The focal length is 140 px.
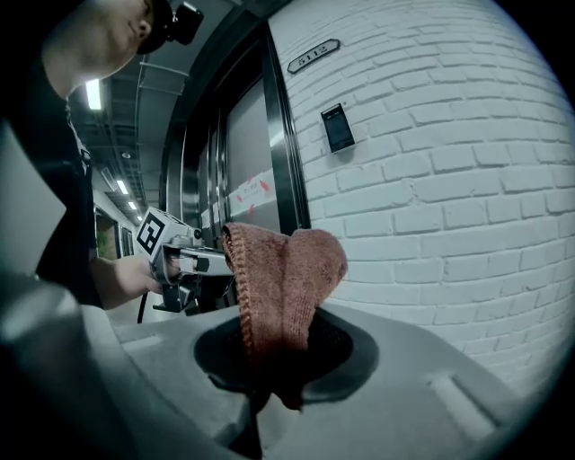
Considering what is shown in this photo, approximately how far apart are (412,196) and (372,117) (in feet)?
0.791

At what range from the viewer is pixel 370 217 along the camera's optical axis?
31.9 cm

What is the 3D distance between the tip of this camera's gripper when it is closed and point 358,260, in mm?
313

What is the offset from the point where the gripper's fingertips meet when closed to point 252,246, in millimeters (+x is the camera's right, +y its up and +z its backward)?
(-14, 43, 30)

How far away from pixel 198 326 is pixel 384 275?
0.393 metres

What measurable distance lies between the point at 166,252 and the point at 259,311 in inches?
7.64

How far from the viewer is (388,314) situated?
29.0 centimetres

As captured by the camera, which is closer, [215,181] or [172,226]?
[172,226]

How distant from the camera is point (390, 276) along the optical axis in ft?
0.959

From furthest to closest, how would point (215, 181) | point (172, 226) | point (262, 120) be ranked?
point (215, 181)
point (262, 120)
point (172, 226)

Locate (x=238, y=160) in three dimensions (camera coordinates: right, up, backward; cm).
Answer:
(-42.0, 58.4, -103.6)

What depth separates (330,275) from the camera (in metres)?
0.074

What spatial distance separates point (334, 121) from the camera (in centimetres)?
32.1

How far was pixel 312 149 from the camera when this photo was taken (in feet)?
1.330

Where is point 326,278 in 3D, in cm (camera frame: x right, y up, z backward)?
(2.2, -2.7, -7.3)

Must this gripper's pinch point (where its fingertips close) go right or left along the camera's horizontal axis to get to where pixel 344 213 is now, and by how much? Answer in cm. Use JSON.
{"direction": "right", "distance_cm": 16.4}

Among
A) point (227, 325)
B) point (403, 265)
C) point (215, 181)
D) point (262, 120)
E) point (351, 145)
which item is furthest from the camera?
point (215, 181)

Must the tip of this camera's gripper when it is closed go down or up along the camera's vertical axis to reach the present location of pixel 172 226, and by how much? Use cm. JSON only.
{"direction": "up", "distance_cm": 5.8}

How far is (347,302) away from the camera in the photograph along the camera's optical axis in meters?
0.369

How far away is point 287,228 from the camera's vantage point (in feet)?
1.468

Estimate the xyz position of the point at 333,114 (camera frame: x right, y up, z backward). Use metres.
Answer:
(0.133, 0.339, -0.319)

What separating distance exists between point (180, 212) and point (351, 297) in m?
2.410

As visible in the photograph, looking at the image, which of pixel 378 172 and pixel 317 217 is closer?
pixel 378 172

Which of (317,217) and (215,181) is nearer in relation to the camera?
(317,217)

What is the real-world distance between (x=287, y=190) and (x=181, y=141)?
2.763 metres

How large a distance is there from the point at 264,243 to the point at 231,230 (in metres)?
0.021

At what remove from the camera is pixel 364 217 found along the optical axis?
0.330 m
